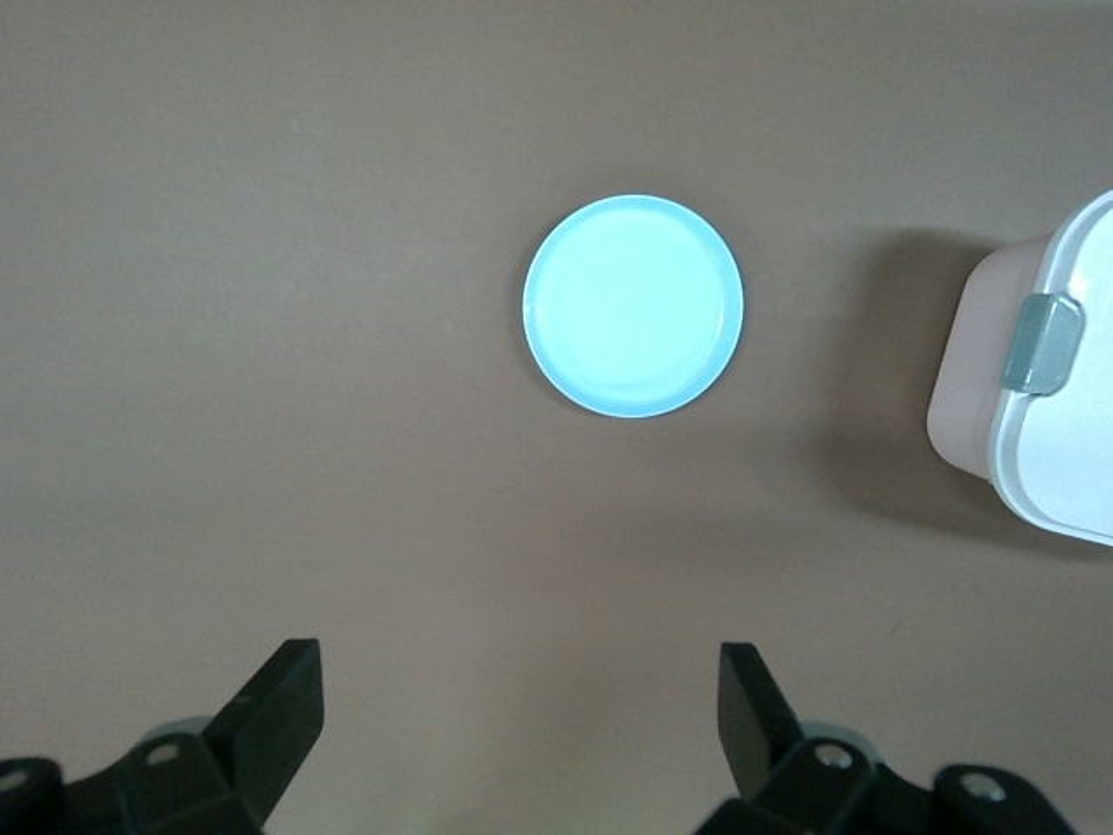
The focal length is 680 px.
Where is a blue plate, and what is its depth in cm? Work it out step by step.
Position in the image: (632, 305)
Endpoints: (633, 195), (633, 416)
Size in pixels = 416 - 195 = 221 px
Physical size: about 18.5 cm
Distance from the camera = focal length * physical size / size in pixels = 680 * 18.5 / 221 = 56.9 cm
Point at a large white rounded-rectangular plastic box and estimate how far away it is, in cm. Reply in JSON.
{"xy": [1021, 400], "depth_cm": 44.7}
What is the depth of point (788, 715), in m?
0.121
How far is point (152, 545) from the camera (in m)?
0.610
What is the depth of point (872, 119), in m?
0.567
